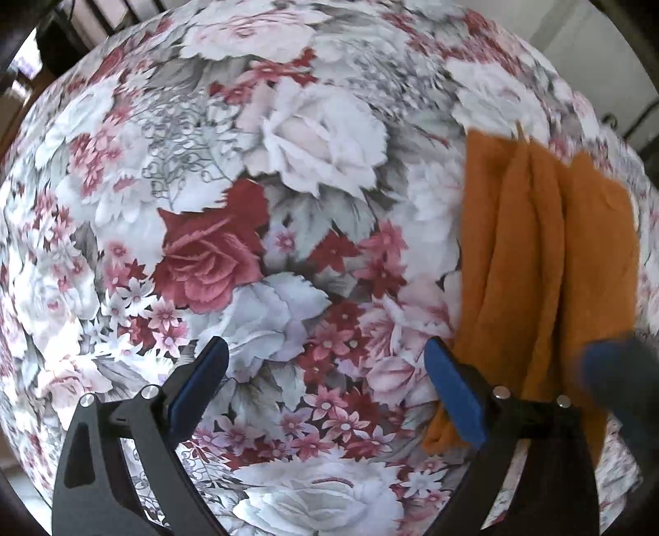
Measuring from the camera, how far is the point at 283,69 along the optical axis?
0.12 metres

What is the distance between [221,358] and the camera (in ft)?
0.33

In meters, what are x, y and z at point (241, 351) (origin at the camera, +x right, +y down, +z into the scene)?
(-0.043, 0.040, 0.120)

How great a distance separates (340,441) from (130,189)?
190 millimetres

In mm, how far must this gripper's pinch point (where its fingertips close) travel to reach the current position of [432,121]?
149

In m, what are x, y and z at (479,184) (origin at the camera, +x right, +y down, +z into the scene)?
(0.084, -0.048, 0.114)

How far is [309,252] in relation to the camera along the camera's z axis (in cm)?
12.5

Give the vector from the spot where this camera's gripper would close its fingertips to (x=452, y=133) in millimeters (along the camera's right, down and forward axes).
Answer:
(82, -125, 1)

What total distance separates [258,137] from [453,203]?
0.11m

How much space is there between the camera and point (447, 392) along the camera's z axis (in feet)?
0.28

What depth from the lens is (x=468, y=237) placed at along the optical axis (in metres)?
0.12

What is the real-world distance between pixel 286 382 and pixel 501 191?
155 millimetres

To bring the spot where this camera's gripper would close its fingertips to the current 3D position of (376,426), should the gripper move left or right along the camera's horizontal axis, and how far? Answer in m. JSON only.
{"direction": "right", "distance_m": 0.027}

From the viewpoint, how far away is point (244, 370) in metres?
0.12

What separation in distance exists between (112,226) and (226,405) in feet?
0.42

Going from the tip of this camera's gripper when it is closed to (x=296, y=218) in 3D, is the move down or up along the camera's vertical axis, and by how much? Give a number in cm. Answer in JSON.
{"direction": "up", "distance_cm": 6.2}

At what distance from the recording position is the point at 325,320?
0.12 metres

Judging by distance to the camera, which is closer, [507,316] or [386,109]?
[507,316]

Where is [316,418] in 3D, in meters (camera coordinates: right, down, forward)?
(-0.005, 0.076, 0.117)

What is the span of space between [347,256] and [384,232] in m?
0.02

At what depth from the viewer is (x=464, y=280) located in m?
0.12

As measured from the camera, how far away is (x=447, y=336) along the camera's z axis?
0.12 m

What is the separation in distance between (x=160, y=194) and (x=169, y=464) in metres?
0.13
